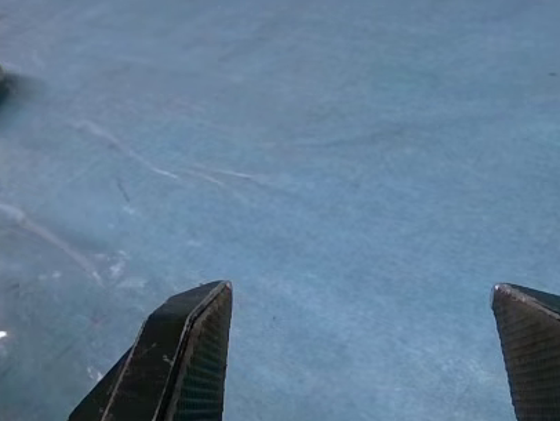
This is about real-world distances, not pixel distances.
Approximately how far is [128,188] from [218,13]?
178 mm

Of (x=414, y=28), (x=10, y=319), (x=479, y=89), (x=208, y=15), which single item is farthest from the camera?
(x=208, y=15)

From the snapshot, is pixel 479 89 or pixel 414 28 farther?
pixel 414 28

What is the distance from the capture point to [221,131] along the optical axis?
0.923 ft

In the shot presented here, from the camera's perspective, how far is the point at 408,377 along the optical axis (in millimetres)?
159

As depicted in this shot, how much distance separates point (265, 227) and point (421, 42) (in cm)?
14.5

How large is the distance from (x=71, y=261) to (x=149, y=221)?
0.04 meters

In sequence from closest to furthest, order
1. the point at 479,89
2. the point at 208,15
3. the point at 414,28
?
the point at 479,89, the point at 414,28, the point at 208,15

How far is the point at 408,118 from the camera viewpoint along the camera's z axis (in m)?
0.25

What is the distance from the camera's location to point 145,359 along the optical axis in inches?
2.87

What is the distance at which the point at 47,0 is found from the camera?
502 mm

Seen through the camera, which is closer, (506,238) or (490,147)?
(506,238)

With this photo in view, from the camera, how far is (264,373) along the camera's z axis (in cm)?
17.2

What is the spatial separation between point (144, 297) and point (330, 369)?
83mm

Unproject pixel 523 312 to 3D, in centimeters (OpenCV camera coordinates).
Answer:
(4.1, 1.7, 9.0)

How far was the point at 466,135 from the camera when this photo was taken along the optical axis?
0.759ft

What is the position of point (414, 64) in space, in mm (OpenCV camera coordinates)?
(69, -74, 281)

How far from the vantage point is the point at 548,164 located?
0.21 m

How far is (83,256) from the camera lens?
23.7cm

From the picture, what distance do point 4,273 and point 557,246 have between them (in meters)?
0.22

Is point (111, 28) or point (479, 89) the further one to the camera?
point (111, 28)

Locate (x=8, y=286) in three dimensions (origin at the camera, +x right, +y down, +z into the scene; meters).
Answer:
(-0.116, 0.033, 0.235)

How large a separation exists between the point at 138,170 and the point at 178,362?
0.21 m
